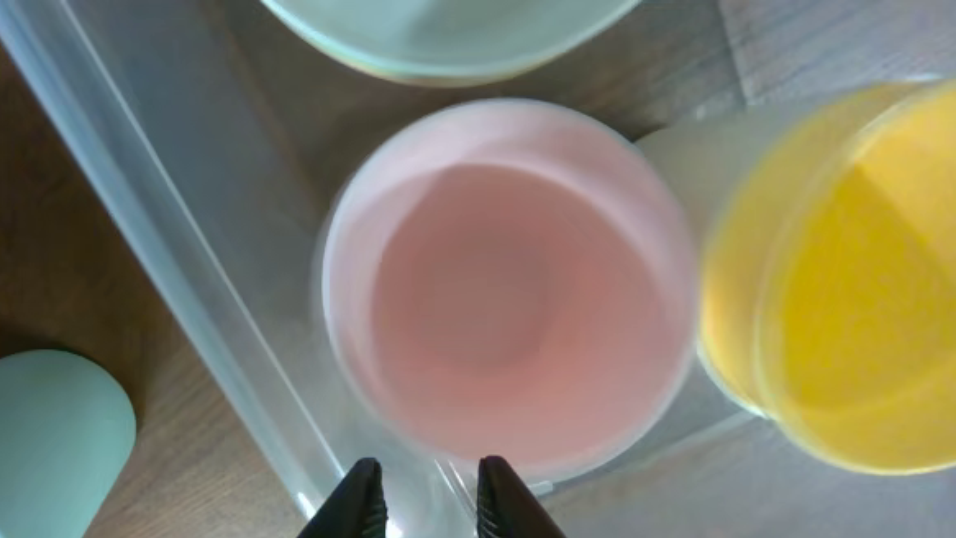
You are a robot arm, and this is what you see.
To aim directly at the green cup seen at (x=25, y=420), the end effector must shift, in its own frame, down.
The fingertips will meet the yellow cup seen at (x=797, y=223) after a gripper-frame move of 6.3 cm to the right, 4.4 cm up and 1.6 cm forward.
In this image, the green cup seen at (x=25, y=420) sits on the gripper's left.
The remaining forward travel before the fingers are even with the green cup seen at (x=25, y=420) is 4.9 cm.
